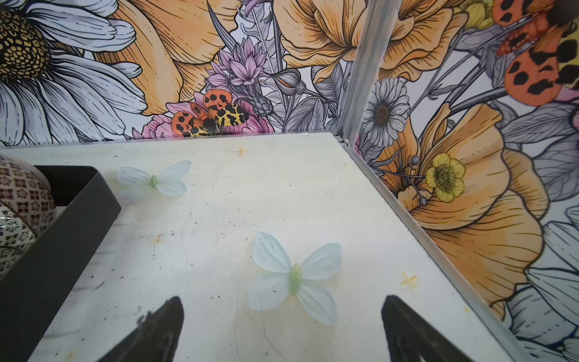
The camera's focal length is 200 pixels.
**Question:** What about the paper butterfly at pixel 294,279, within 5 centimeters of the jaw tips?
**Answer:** no

